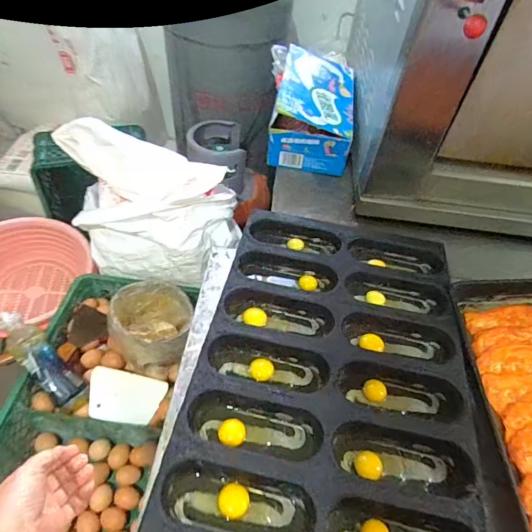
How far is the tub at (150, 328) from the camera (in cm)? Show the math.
Edges: (150, 279), (150, 366)
True size ≈ 18.8 cm
Size in pixels = 366 - 279 = 87 px
Focal length ≈ 400 px
Distance = focal length * true size / size in pixels = 400 * 18.8 / 87 = 86.4 cm
